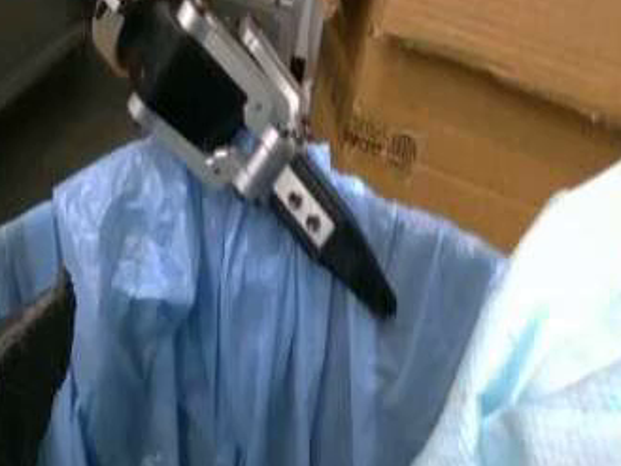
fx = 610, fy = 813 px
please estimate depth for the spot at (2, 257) Approximately 8.4 inches.
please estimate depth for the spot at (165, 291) Approximately 9.1 inches.
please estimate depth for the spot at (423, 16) Approximately 21.0 inches.
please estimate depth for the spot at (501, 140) Approximately 22.8 inches.
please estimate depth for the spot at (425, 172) Approximately 23.4 inches.
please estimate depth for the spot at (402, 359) Approximately 10.5 inches.
